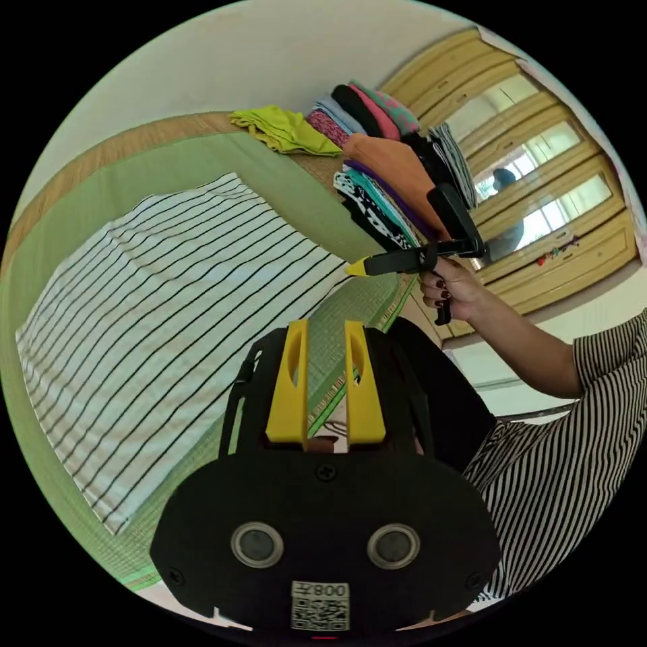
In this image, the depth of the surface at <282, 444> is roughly 0.062 m.
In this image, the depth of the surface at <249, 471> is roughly 0.046 m.
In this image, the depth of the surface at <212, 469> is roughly 0.045 m.
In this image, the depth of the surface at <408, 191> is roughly 0.472 m.
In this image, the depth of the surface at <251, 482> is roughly 0.043 m.
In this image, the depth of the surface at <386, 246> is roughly 0.633 m.
